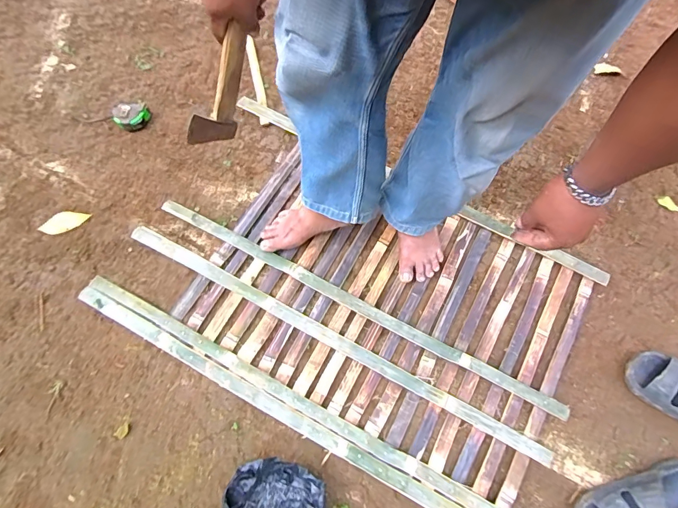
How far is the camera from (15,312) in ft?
3.201

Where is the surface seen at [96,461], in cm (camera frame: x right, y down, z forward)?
(-48.7, 42.3, 84.4)

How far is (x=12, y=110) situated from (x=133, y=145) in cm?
35.0

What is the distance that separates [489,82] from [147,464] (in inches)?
36.10

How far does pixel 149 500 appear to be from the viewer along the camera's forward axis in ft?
2.652

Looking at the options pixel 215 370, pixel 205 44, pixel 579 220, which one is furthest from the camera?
pixel 205 44

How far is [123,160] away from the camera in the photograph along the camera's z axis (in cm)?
110.7

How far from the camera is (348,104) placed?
59.2cm

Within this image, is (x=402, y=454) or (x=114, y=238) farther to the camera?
(x=114, y=238)

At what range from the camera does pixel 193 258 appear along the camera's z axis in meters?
0.970

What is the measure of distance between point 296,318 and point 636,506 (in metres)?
0.759

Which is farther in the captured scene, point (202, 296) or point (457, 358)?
point (202, 296)

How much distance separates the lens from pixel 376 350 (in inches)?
34.40

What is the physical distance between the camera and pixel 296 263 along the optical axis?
3.169 feet

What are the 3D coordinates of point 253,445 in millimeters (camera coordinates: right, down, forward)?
(-173, 396, 828)

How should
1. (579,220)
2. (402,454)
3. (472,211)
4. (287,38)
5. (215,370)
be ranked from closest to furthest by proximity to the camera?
1. (579,220)
2. (287,38)
3. (402,454)
4. (215,370)
5. (472,211)

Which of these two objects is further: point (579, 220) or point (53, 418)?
point (53, 418)

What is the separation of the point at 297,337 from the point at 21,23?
48.88 inches

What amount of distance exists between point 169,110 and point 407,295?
2.716ft

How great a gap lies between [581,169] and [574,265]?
0.589m

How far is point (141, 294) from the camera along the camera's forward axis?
0.981 meters

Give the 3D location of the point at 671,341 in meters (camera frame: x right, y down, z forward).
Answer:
(0.776, 0.204, 0.863)

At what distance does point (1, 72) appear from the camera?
1220 millimetres
